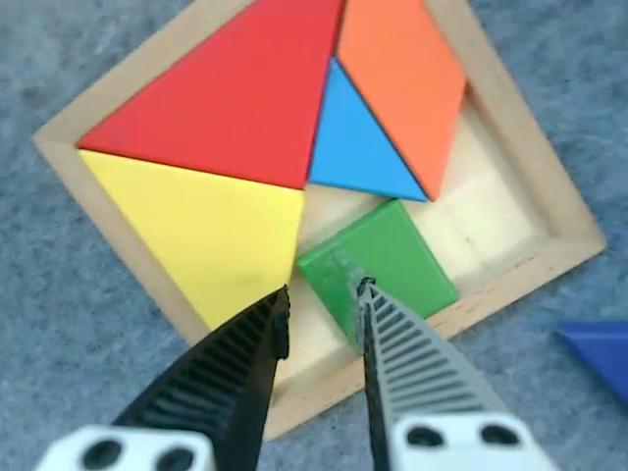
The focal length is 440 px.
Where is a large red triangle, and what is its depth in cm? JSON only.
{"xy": [232, 112], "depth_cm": 12.1}
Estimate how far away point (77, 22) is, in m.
0.129
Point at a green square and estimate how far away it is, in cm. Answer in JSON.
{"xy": [383, 247], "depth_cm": 12.6}
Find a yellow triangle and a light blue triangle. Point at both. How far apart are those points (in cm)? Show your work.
Yellow triangle: at (221, 233), depth ≈ 12.8 cm
Light blue triangle: at (354, 157), depth ≈ 12.1 cm
Difference in the image plane ≈ 4.3 cm
Depth difference = 12.8 - 12.1 = 0.7 cm
Straight-line distance = √(difference in the image plane² + depth difference²) = √(4.3² + 0.7²) = 4.4 cm
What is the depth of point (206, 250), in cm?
12.9
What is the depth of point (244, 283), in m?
0.131
